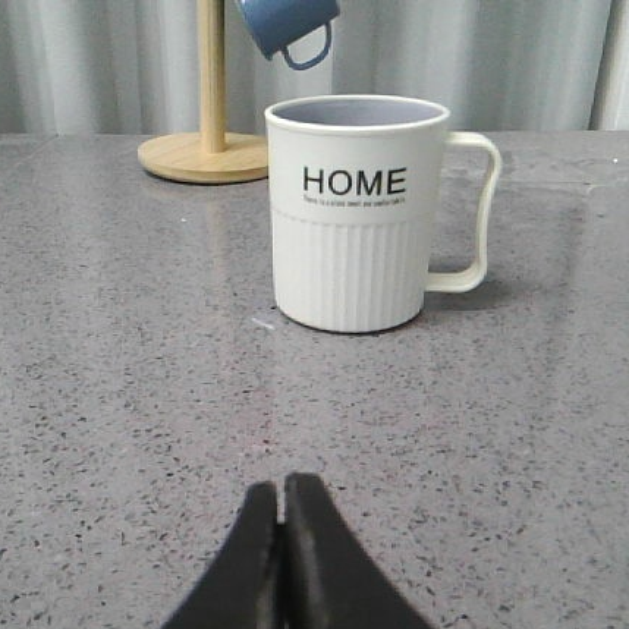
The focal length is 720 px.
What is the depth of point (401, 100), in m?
0.357
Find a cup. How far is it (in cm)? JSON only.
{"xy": [361, 211], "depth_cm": 31.4}
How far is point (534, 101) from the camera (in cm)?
76.3
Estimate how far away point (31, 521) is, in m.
0.232
